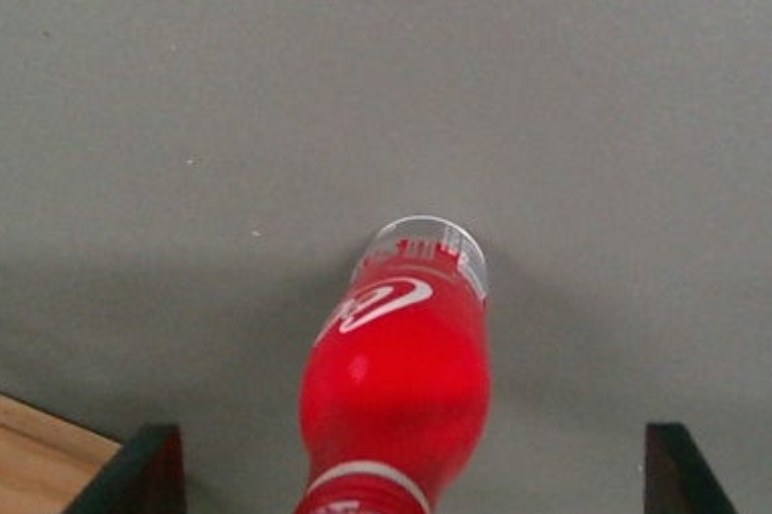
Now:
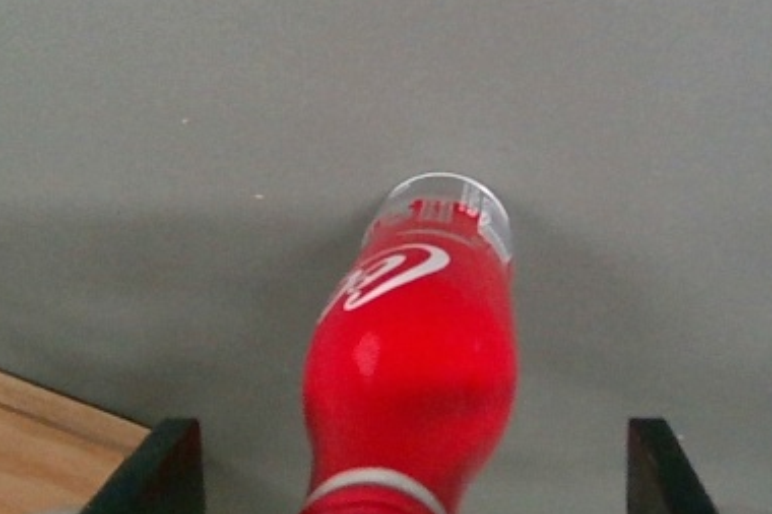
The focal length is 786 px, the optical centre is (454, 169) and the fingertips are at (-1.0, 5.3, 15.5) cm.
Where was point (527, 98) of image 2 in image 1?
[505, 150]
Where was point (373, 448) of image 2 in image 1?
[365, 445]
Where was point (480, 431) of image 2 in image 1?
[459, 439]
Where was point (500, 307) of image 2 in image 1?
[478, 335]
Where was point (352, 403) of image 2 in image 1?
[346, 409]
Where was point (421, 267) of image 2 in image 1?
[407, 297]
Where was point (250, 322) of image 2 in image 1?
[240, 351]
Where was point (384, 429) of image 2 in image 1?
[375, 431]
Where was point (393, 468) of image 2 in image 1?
[382, 461]
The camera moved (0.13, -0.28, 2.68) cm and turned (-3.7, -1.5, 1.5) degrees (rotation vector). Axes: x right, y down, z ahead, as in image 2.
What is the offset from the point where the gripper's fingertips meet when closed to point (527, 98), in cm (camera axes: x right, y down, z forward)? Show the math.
In image 1: (505, 150)
Lens distortion: small
Corrected for the turn = (505, 150) rotated by (3.7, 1.5, -1.5) degrees = (525, 97)
Disparity in x = 525 - 527 = -2 px, too small to triangulate
Depth: about 28.8 cm
Right of the camera = (x - centre x) * depth / focal length = (527 - 454) * 28.8 / 786 = 2.7 cm
Down from the camera = (y - centre y) * depth / focal length = (98 - 169) * 28.8 / 786 = -2.6 cm
Offset = (right, down, depth) - fingertips = (2.7, -2.6, 28.8) - (-1.0, 5.3, 15.5) = (3.7, -7.9, 13.3) cm
Between the fingers? no
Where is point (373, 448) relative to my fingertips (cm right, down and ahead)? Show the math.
In image 1: (365, 445)
Lens distortion: small
Corrected for the turn = (365, 445) rotated by (3.7, 1.5, -1.5) degrees = (394, 390)
Disparity in y = 390 - 448 = -58 px
Pixels from centre = 390 - 169 = 221 px
Depth = (focal length * move down - pixels from centre * move ahead) / disparity = (786 * (-0.28) - 221 * 2.68) / (-58) = (-220.08 - 592.28) / (-58) = -812.36 / (-58) = 14.0 cm
Right of the camera = (x - centre x) * depth / focal length = (373 - 454) * 14.0 / 786 = -1.4 cm
Down from the camera = (y - centre y) * depth / focal length = (448 - 169) * 14.0 / 786 = 5.0 cm
Offset = (right, down, depth) - fingertips = (-1.4, 5.0, 14.0) - (-1.0, 5.3, 15.5) = (-0.4, -0.3, -1.5) cm
Between the fingers? yes
